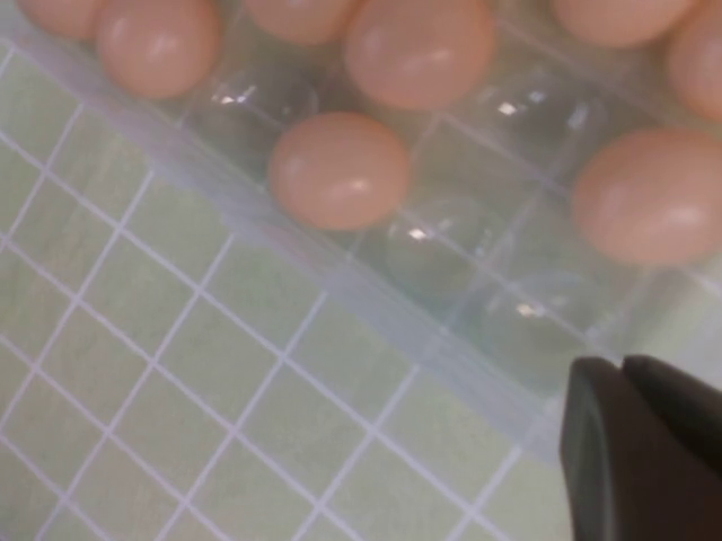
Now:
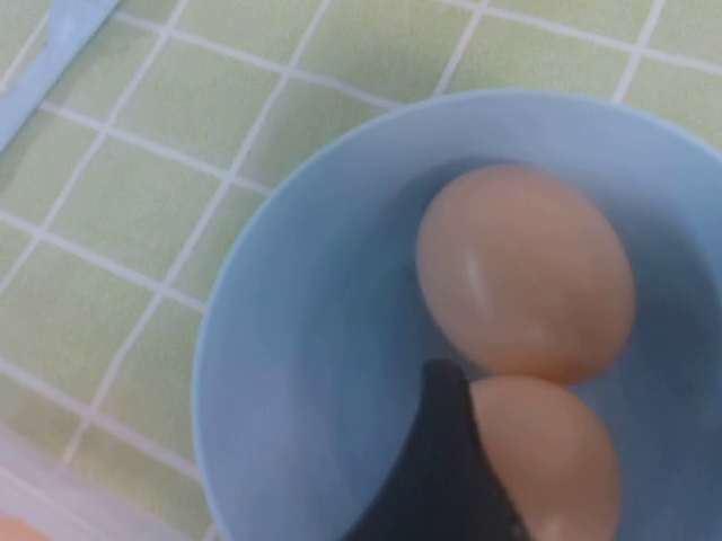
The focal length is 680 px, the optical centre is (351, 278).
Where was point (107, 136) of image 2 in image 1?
out of view
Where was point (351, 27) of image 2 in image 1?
out of view
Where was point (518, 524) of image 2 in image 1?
on the gripper
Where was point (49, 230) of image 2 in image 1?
out of view
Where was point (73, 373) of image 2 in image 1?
out of view
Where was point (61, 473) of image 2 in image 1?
out of view
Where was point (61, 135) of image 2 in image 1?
out of view
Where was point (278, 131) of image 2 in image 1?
out of view
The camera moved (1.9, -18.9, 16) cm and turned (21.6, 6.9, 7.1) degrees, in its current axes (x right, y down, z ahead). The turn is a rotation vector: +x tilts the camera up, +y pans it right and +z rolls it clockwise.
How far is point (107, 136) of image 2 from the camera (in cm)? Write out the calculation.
Same point in image 1: out of view, so can't triangulate
Depth by eye ≈ 23.7 cm
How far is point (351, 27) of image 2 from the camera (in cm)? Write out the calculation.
Same point in image 1: out of view, so can't triangulate
Depth by eye ≈ 23.0 cm
